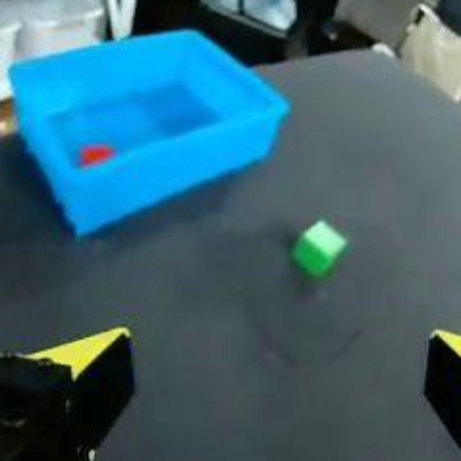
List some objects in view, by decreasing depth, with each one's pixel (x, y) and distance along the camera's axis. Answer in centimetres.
- blue plastic bin: [114, 130], 38.9 cm
- green cube: [321, 245], 33.3 cm

